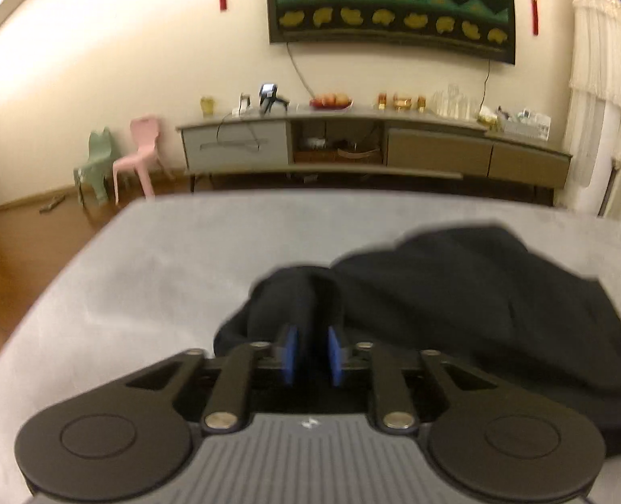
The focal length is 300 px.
Q1. For this image, determine the depth of the pink chair at (139, 159). Answer in centimetres. Number only.
A1. 162

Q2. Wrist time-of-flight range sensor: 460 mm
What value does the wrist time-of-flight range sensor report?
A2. The wrist time-of-flight range sensor reports 460 mm.

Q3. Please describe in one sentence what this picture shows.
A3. A black two-fingered gripper is positioned at a dark, crumpled cloth on a pale surface, with a long low cabinet, a wall-mounted screen and two small chairs in the background.

Q4. Quick one: depth of the long low cabinet at (430, 151)? Answer in centimetres. Number only.
A4. 135

Q5. Where along the depth axis is pixel (91, 84), counting from the camera? Answer in centimetres. Number only.
A5. 153

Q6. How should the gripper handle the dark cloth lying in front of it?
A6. It should pinch a raised fold of the fabric gently and lift it slowly to avoid snagging or dragging it.

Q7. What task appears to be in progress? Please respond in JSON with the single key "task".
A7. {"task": "manipulating a dark piece of fabric on a pale surface"}

